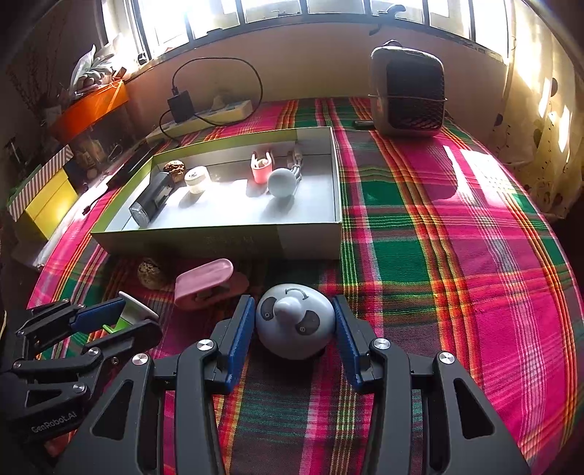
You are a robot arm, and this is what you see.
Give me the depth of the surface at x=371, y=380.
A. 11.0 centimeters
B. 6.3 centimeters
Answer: B
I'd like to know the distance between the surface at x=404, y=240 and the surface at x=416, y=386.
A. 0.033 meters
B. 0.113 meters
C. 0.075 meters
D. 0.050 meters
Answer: B
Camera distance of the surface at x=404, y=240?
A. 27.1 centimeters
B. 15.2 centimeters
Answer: B
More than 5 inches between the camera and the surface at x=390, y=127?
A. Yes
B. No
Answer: A
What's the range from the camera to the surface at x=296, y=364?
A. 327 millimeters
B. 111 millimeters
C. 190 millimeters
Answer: B
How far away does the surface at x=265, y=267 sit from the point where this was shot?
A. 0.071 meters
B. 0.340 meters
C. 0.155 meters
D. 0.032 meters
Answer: C
